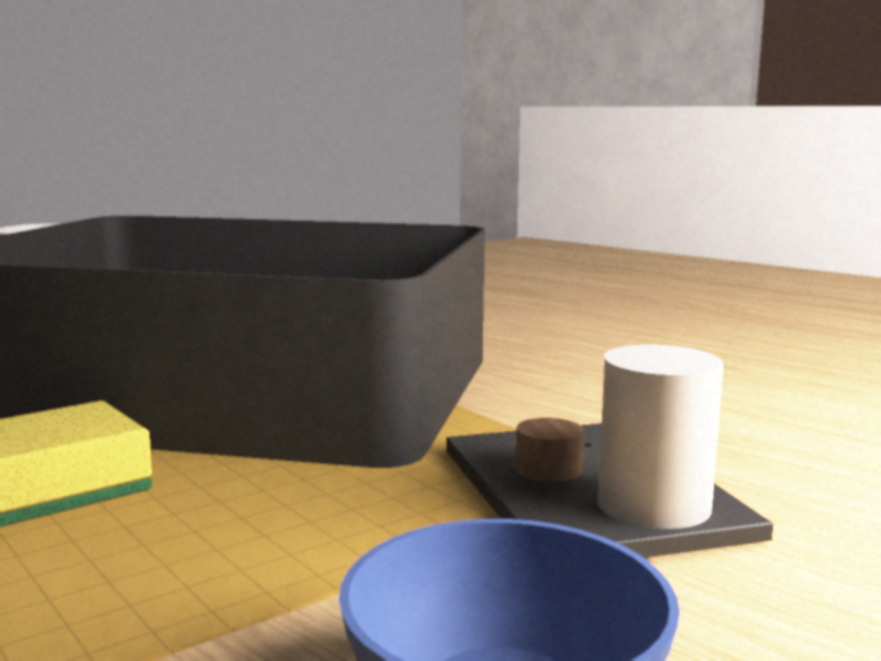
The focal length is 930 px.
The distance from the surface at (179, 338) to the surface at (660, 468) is 26.0 centimetres.
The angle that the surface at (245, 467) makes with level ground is 0 deg.
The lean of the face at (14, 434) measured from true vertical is 90 deg.
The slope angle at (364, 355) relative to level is 90 deg.
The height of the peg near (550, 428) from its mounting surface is 2.2 centimetres.
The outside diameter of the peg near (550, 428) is 3.4 centimetres.
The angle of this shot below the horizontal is 13 deg.
